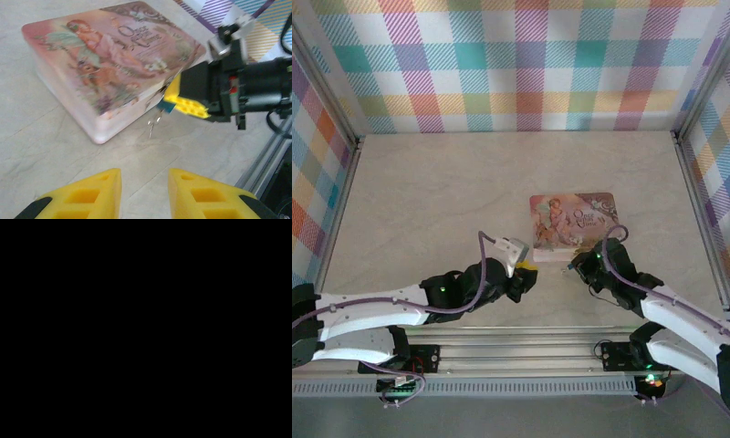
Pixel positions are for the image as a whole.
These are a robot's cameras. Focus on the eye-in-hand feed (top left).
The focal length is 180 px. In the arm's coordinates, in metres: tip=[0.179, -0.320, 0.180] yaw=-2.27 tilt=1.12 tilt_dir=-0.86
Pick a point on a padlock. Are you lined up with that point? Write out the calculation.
Padlock: pixel (165, 106)
Where the gripper would land, going straight down: (104, 214)
Error right in the picture ≈ 0.059 m
Error up in the picture ≈ 0.125 m
Picture right, in the arm's axes = (cos(yaw), sin(yaw)) = (cos(-2.27), sin(-2.27)) = (-0.644, -0.765)
Picture up, in the arm's axes = (-sin(yaw), cos(yaw)) = (0.765, -0.644)
Move = error right × picture right + error up × picture up = 0.059 × (-0.644, -0.765) + 0.125 × (0.765, -0.644) = (0.058, -0.126) m
Target = tip + move = (0.179, -0.320) + (0.058, -0.126) = (0.237, -0.446) m
Length of the move = √(0.058² + (-0.126)²) = 0.139 m
Lined up (within 0.02 m)? 0.139 ≥ 0.02, so no
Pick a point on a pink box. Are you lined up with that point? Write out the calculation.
Pink box: pixel (105, 59)
Where the gripper would land, going straight down: (104, 214)
Error right in the picture ≈ -0.031 m
Error up in the picture ≈ 0.169 m
Picture right, in the arm's axes = (cos(yaw), sin(yaw)) = (cos(-2.27), sin(-2.27)) = (-0.644, -0.765)
Picture up, in the arm's axes = (-sin(yaw), cos(yaw)) = (0.765, -0.644)
Move = error right × picture right + error up × picture up = -0.031 × (-0.644, -0.765) + 0.169 × (0.765, -0.644) = (0.149, -0.085) m
Target = tip + move = (0.179, -0.320) + (0.149, -0.085) = (0.328, -0.405) m
Length of the move = √(0.149² + (-0.085)²) = 0.172 m
Lined up (within 0.02 m)? 0.172 ≥ 0.02, so no
